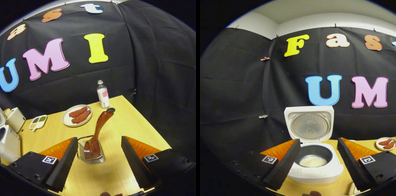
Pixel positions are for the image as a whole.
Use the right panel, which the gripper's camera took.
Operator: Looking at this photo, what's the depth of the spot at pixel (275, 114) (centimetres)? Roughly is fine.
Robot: 95 centimetres
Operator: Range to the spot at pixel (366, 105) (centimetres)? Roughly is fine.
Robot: 55 centimetres
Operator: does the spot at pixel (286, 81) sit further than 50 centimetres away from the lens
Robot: yes
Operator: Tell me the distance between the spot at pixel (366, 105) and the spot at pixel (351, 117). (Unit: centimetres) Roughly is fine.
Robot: 18 centimetres
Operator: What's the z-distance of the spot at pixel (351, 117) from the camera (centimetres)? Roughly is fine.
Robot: 62 centimetres
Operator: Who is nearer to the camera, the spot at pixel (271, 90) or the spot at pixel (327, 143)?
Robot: the spot at pixel (327, 143)
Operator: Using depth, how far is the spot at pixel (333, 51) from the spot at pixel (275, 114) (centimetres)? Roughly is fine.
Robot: 94 centimetres
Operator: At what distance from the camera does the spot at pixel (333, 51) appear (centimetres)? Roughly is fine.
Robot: 64 centimetres
